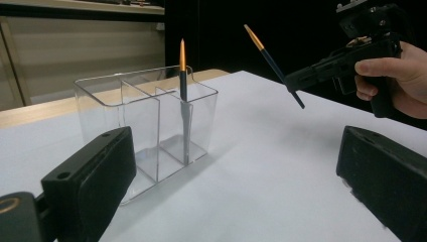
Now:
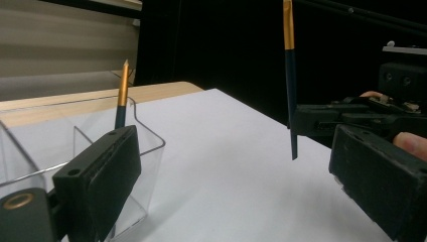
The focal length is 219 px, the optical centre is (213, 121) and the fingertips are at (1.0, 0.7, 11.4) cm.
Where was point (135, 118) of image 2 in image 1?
[192, 79]
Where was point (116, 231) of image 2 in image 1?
[189, 160]
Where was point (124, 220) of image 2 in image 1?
[192, 155]
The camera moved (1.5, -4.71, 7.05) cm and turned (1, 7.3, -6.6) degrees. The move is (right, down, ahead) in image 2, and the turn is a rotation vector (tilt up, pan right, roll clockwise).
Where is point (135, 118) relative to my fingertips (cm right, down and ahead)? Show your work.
Match in image 1: (192, 79)
Lens distortion: small
With the camera's turn undone = (192, 79) rotated by (-1, -7.3, 6.6) degrees = (168, 78)
Disparity in y = 78 - 118 = -40 px
Pixels from centre = 78 - 121 = -43 px
Depth = (focal length * move down - pixels from centre * move ahead) / disparity = (219 * (-4.71) - (-43) * 7.05) / (-40) = (-1031.49 - (-303.15)) / (-40) = -728.34 / (-40) = 18.2 cm
Right of the camera = (x - centre x) * depth / focal length = (135 - 213) * 18.2 / 219 = -6.5 cm
Down from the camera = (y - centre y) * depth / focal length = (118 - 121) * 18.2 / 219 = -0.2 cm
From the fingertips = (right, down, depth) - fingertips = (-6.5, -0.2, 18.2) - (1.0, 0.7, 11.4) = (-7.5, -0.9, 6.8) cm
Would the fingertips close on that exact spot? no
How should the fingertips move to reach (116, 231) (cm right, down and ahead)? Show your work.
Match in image 1: (189, 160)
Lens distortion: small
With the camera's turn undone = (189, 160) rotated by (-1, -7.3, 6.6) degrees = (155, 160)
Disparity in y = 160 - 231 = -71 px
Pixels from centre = 160 - 121 = 39 px
Depth = (focal length * move down - pixels from centre * move ahead) / disparity = (219 * (-4.71) - 39 * 7.05) / (-71) = (-1031.49 - 274.95) / (-71) = -1306.44 / (-71) = 18.4 cm
Right of the camera = (x - centre x) * depth / focal length = (116 - 213) * 18.4 / 219 = -8.1 cm
Down from the camera = (y - centre y) * depth / focal length = (231 - 121) * 18.4 / 219 = 9.2 cm
From the fingertips = (right, down, depth) - fingertips = (-8.1, 9.2, 18.4) - (1.0, 0.7, 11.4) = (-9.1, 8.5, 7.0) cm
Would the fingertips close on that exact spot? no
